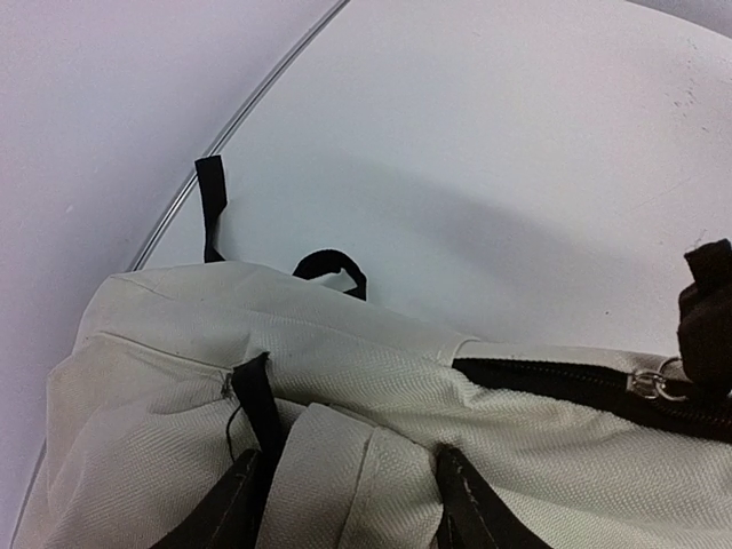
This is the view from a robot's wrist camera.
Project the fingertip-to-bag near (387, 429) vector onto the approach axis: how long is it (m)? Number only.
0.010

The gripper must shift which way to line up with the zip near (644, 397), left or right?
right

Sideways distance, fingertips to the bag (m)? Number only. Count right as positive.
0.008

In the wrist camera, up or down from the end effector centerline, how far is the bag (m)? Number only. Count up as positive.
0.003

